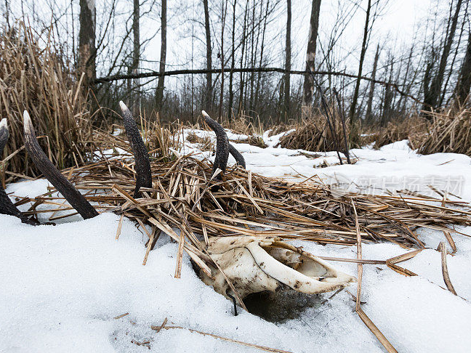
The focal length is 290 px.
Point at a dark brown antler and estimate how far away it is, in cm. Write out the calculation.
Position in the image: (54, 171)
Edge pixels: (23, 112), (89, 218)
Apparent span = √((89 − 23)² + (218 − 112)²) = 125 px
True span ≈ 30.9 cm
Depth = focal length × true span / apparent span = 290 × 30.9 / 125 = 71.7 cm
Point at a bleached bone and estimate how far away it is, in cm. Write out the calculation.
Position in the image: (269, 266)
Edge pixels: (212, 258), (355, 278)
Apparent span = √((355 − 212)² + (278 − 258)²) = 144 px
True span ≈ 30.5 cm
Depth = focal length × true span / apparent span = 290 × 30.5 / 144 = 61.4 cm
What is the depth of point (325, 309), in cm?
59.2
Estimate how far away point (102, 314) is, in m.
0.54
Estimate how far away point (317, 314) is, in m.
0.58
